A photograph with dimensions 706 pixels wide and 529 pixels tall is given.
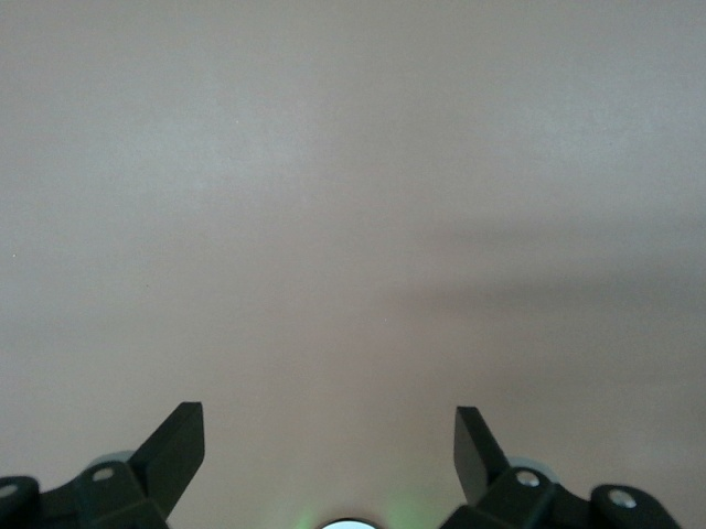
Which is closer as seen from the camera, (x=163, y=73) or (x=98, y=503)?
(x=98, y=503)

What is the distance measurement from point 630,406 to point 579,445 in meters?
0.098

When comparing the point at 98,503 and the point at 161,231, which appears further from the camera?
the point at 161,231

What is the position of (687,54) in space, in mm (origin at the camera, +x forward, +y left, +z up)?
(556, -433, 281)

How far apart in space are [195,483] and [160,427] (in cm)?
65.9

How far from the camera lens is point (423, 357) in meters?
0.637

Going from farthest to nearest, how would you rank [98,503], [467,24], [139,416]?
[139,416] > [467,24] > [98,503]

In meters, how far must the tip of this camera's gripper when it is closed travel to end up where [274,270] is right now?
0.467

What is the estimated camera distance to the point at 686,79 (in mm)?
561

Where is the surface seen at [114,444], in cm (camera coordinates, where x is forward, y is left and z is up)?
(66.9, 38.3, -27.7)

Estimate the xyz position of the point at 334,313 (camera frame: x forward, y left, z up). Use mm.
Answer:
(626, 32, -65)

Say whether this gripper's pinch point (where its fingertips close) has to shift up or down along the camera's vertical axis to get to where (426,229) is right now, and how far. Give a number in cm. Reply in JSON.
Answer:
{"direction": "up", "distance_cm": 11.8}

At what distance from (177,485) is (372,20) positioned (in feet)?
1.903

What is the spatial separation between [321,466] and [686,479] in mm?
575

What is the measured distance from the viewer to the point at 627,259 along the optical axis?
607 millimetres

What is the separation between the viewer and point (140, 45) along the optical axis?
22.01 inches

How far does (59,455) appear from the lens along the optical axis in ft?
2.208

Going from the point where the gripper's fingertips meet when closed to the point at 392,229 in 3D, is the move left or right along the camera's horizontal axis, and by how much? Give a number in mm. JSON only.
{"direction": "right", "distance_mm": 61}

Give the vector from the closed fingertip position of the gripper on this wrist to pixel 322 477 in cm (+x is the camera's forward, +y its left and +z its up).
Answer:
(51.2, 4.3, -27.0)

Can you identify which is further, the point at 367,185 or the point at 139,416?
the point at 139,416

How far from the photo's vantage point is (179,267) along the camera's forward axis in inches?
24.22

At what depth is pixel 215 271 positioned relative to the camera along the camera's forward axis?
2.020ft

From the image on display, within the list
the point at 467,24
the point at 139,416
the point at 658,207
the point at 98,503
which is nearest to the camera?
the point at 98,503

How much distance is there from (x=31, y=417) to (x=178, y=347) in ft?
0.873

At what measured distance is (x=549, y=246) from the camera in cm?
60.5

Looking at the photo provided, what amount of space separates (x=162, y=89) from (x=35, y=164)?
210 millimetres

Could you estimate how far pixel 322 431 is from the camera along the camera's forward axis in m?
0.661
